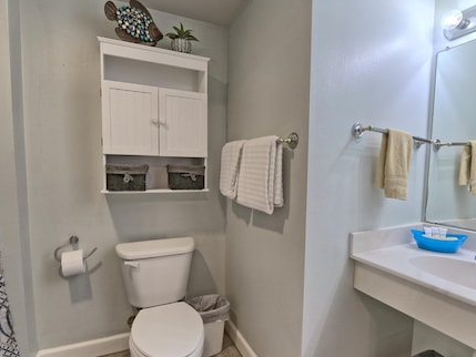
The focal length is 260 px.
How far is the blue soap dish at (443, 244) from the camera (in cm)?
129.7
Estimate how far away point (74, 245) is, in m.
1.60
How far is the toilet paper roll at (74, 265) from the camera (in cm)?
151.2
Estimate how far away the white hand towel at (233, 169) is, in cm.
161.7
